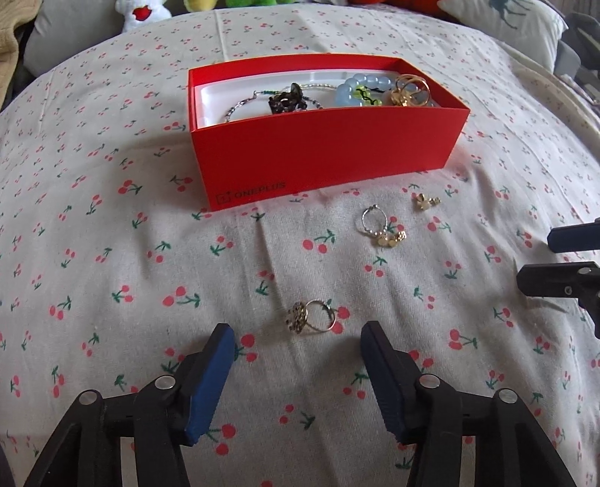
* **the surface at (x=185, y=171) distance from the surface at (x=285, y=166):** 75mm
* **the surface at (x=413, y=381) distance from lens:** 74mm
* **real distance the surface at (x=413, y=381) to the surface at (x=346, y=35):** 457mm
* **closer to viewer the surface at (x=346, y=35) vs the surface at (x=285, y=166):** The surface at (x=285, y=166)
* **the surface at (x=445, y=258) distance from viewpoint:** 147mm
